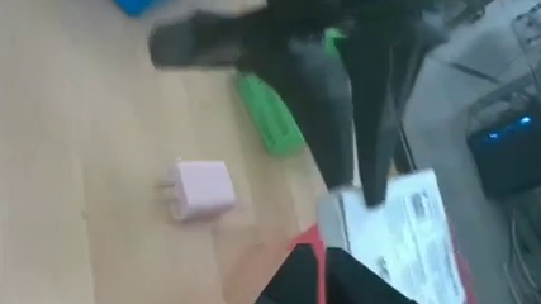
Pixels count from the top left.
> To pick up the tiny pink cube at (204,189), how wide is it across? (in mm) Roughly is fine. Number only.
52
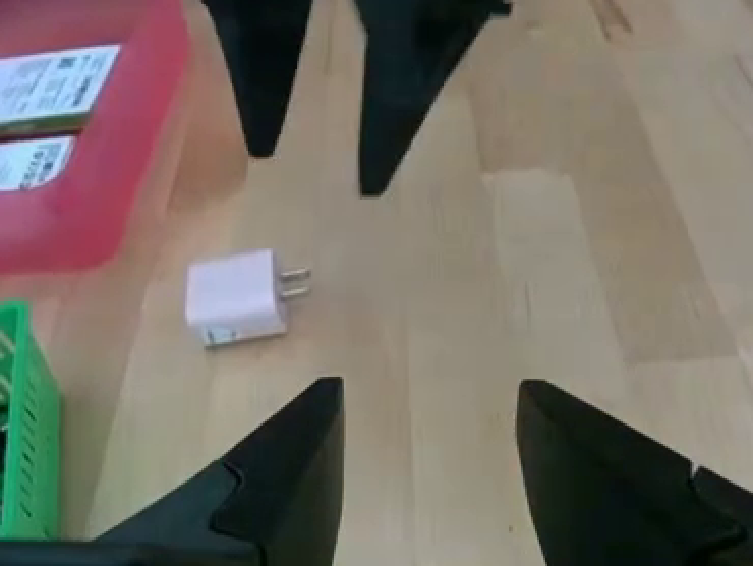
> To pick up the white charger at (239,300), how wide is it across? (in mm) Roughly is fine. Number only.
43
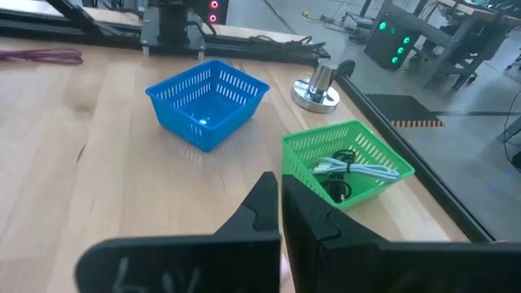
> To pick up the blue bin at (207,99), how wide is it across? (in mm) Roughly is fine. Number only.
124
